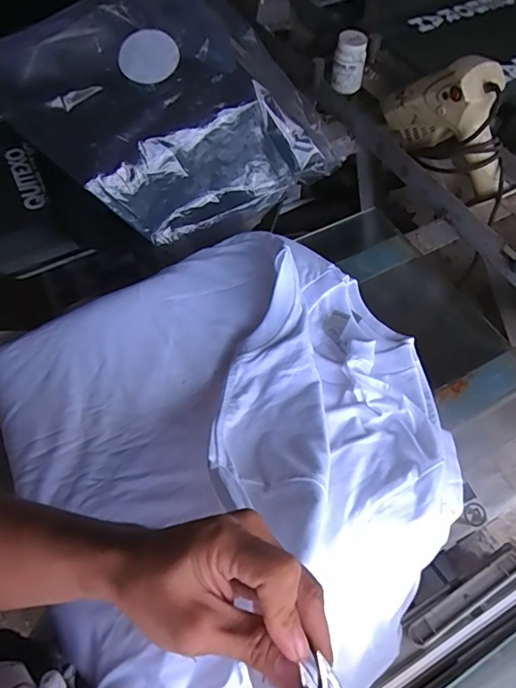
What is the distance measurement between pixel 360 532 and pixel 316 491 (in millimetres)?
98

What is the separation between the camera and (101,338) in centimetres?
63.9

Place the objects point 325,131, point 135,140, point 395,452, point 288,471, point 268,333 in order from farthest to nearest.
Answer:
point 325,131
point 135,140
point 268,333
point 395,452
point 288,471

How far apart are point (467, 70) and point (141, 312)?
60.0 cm

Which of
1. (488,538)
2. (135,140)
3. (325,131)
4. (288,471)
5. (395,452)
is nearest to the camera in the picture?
(288,471)

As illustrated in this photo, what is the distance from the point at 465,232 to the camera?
76.9cm

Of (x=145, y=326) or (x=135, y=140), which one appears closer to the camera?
(x=145, y=326)

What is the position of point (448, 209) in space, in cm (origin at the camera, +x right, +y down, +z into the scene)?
(31.6, -22.3, 78.7)

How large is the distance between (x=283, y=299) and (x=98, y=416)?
26.6 centimetres

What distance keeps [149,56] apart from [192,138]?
0.485 ft

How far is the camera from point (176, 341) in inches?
24.72

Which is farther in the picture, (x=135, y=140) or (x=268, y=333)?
(x=135, y=140)

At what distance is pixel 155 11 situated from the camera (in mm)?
863

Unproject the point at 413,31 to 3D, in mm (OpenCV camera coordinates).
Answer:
(397, -797, 1206)

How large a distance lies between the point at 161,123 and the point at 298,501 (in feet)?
1.914

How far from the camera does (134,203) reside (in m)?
0.725

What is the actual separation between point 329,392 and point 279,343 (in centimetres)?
8.6

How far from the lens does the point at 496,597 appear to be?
2.902ft

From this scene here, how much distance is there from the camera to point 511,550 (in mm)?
940

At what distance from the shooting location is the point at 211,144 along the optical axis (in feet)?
2.450

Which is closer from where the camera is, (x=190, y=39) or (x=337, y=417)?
(x=337, y=417)

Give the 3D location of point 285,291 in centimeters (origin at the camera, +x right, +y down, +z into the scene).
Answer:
(3.6, -6.8, 62.5)

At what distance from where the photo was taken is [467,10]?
1.245 m
